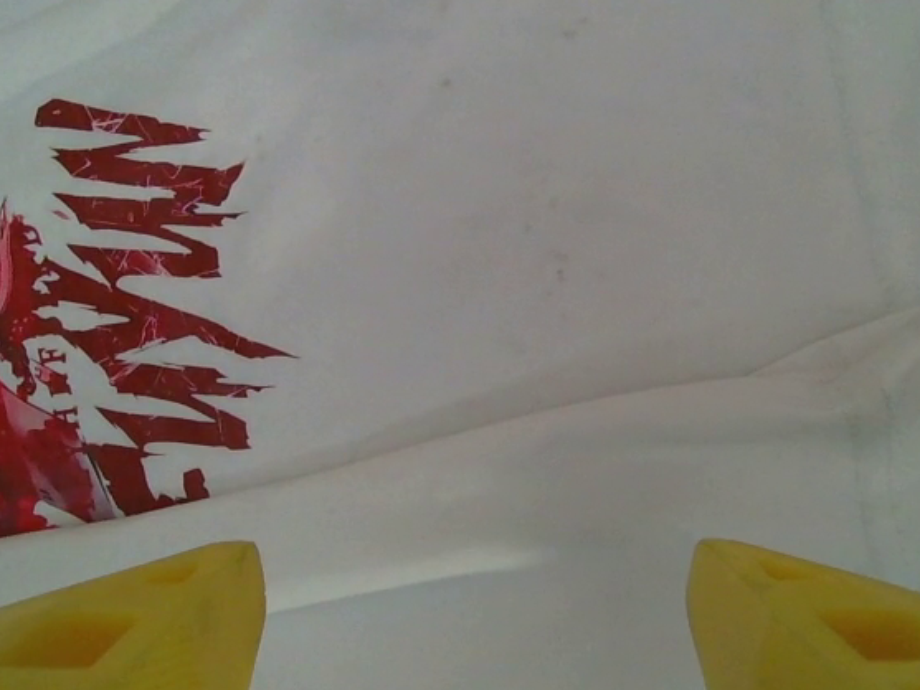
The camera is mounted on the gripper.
The white cloth @ (559,189) is fixed in place; which horizontal direction should the graphic be shifted to reach it? right
Up or down in the image: which way must the white cloth @ (559,189) move to reach the graphic? down
Determine whether a 0.14 metres forward translation of the gripper leaves the fingertips short of the point level with the graphic. (yes/no) no
